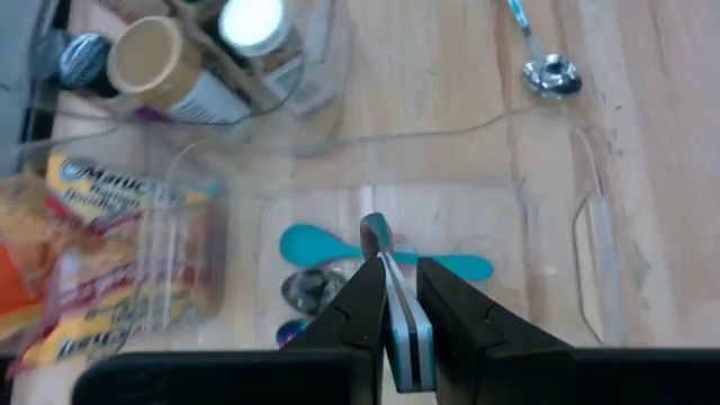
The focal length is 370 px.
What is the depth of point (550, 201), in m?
0.280
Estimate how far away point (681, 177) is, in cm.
26.4
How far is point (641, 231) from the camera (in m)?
0.263
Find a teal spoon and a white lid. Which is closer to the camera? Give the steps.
Teal spoon: at (311, 246), depth ≈ 30.7 cm
White lid: at (253, 24), depth ≈ 23.7 cm
Compare the depths: 23.7 < 30.7
Closer: white lid
